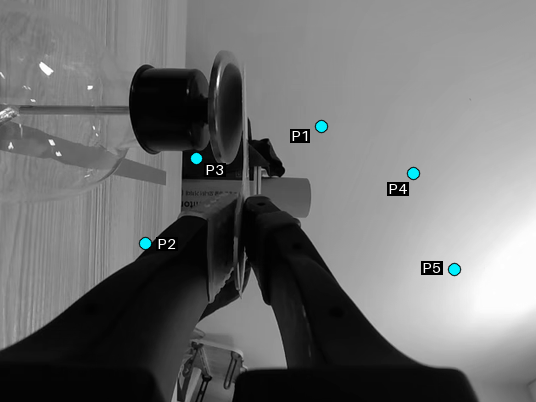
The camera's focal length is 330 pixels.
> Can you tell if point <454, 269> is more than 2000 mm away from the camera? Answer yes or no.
No
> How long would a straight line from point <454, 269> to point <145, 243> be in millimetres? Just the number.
1454
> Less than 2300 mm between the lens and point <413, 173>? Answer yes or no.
Yes
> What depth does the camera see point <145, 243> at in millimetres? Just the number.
403
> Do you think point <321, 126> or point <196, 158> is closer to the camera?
point <196, 158>
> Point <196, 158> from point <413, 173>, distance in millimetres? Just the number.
872
